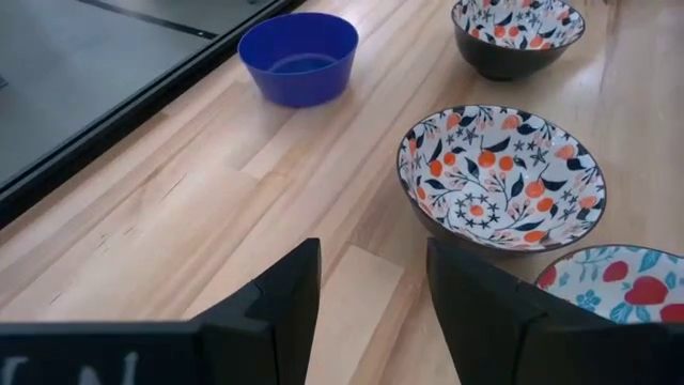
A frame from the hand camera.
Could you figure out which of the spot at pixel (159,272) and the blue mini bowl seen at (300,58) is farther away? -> The blue mini bowl seen at (300,58)
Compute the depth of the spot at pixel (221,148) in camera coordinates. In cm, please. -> ~31.6 centimetres
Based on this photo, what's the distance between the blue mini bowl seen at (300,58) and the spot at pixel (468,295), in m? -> ~0.375 metres
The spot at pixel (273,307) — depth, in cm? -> ~6.4 centimetres
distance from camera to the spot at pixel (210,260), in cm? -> ~24.5 centimetres
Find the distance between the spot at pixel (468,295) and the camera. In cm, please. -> ~7.8 centimetres
